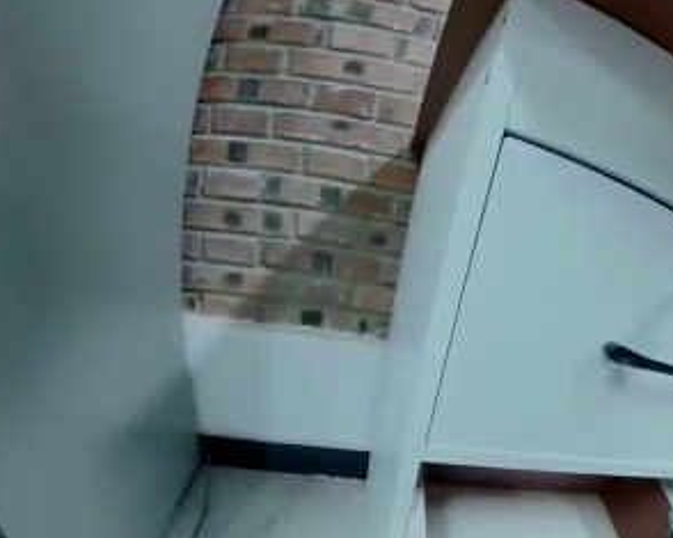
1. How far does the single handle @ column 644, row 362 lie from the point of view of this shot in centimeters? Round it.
Approximately 14cm.
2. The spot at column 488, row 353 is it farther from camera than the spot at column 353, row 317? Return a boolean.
False
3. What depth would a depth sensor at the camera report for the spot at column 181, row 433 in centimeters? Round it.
Approximately 67cm.
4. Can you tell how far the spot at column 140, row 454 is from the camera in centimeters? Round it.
Approximately 51cm.
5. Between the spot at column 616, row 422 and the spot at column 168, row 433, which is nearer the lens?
The spot at column 616, row 422.
